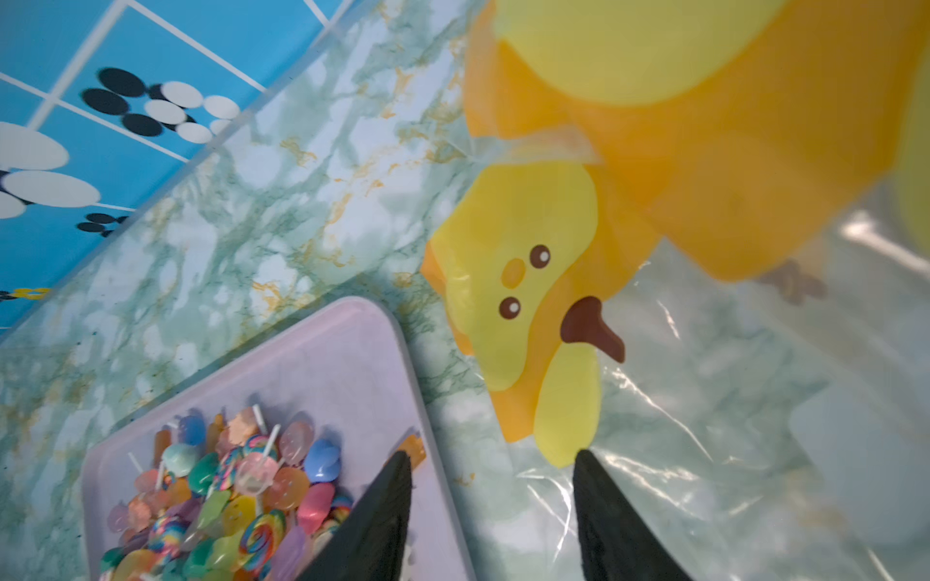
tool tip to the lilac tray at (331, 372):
0.141 meters.
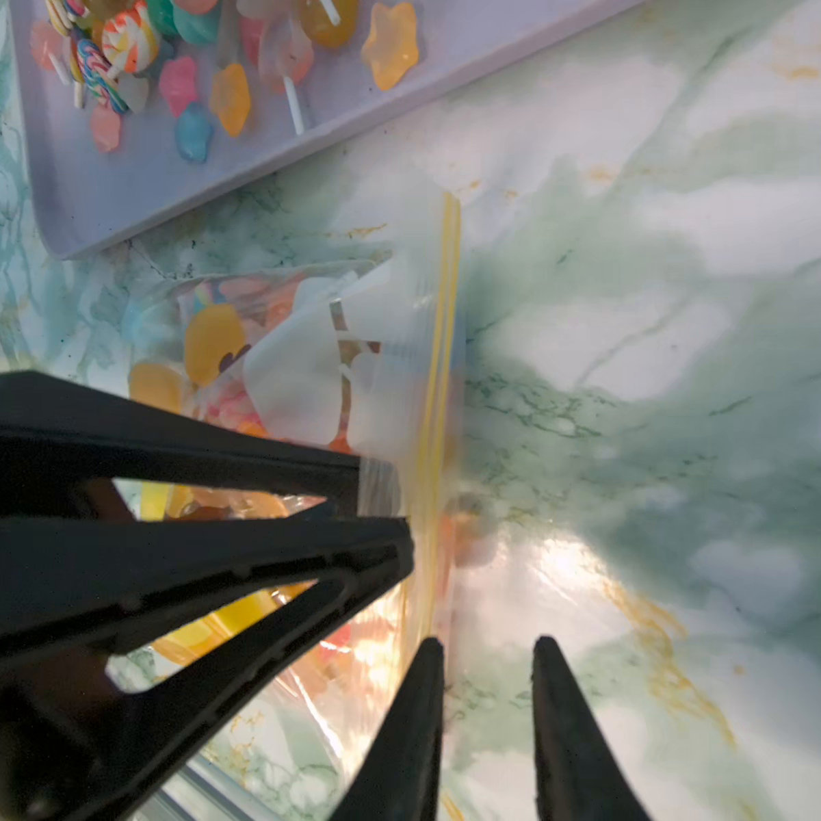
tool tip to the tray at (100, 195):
0.292 meters.
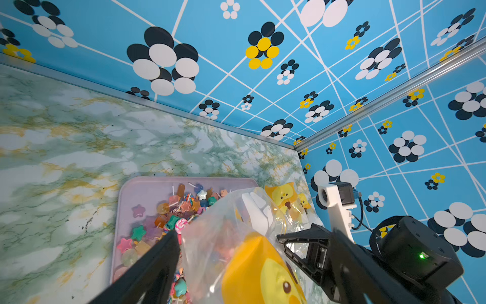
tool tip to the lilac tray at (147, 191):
0.350 meters.
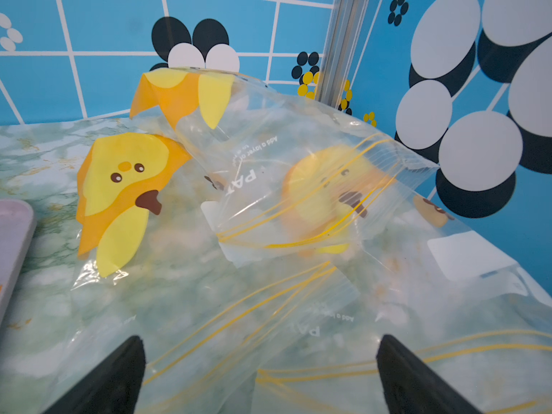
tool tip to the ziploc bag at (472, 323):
0.197 meters.
